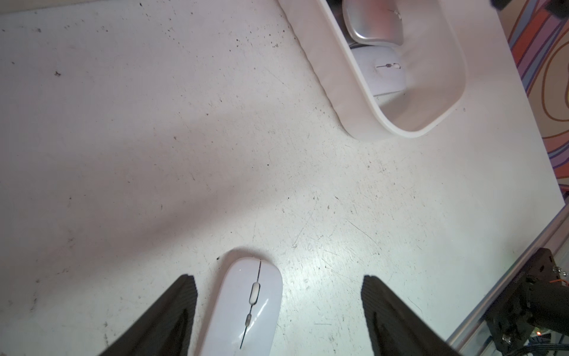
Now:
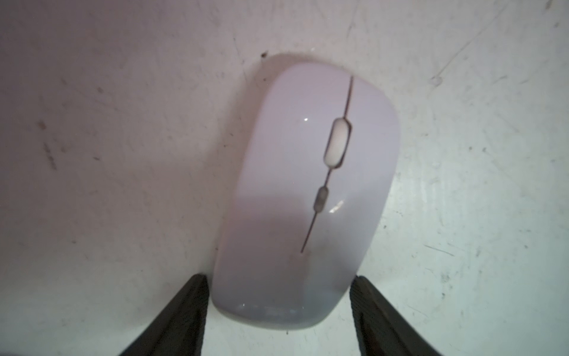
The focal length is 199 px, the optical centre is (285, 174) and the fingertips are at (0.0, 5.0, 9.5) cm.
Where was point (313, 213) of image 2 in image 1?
[245, 327]
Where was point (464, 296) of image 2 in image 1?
[346, 348]
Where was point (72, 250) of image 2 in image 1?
out of view
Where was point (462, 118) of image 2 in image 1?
[311, 257]
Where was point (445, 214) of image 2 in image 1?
[319, 303]
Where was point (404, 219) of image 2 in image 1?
[299, 312]
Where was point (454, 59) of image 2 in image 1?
[299, 236]
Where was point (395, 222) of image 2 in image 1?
[295, 316]
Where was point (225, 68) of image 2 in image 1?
[200, 269]
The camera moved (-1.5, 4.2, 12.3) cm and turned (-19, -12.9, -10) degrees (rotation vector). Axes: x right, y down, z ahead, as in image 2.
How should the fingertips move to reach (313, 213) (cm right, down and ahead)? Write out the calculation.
Same point in image 1: (245, 327)
Lens distortion: small, but non-square pixels can throw off triangulation
Depth: about 6.9 cm
Right of the camera = (x - centre x) * depth / focal length = (313 - 285) * 6.9 / 199 = 1.0 cm
Down from the camera = (y - centre y) * depth / focal length = (213 - 174) * 6.9 / 199 = 1.4 cm
From the fingertips = (right, down, depth) - fingertips = (1.0, 1.4, 6.9) - (0.0, 5.0, 9.5) = (1.0, -3.6, -2.6) cm
Between the fingers? no
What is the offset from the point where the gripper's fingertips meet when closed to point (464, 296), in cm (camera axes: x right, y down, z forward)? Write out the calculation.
Same point in image 1: (346, 348)
Lens distortion: small
With the camera's turn undone = (346, 348) rotated by (19, 12.9, 10) degrees = (358, 273)
Shift in x = 358 - 464 = -106 px
Pixels from centre = 358 - 285 = 73 px
Depth = (focal length * move right - pixels from centre * move ahead) / shift = (199 * (-1.5) - 73 * 12.3) / (-106) = (-298.5 - 897.9) / (-106) = -1196.4 / (-106) = 11.3 cm
Right of the camera: about 10.2 cm
Down from the camera: about 6.5 cm
From the fingertips = (right, down, depth) - fingertips = (10.2, 6.5, 11.3) - (0.0, 5.0, 9.5) = (10.2, 1.5, 1.8) cm
Between the fingers? no
